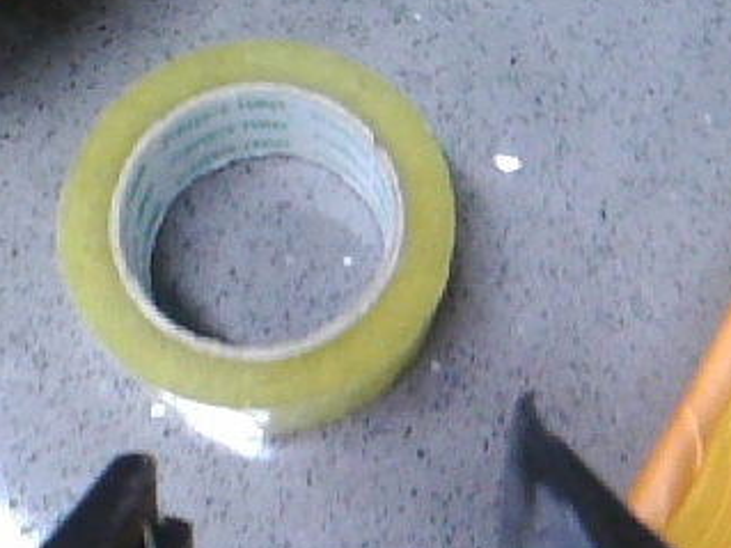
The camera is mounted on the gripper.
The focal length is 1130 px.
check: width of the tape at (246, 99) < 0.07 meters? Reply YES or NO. NO
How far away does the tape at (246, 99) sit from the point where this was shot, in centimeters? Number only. 33.1
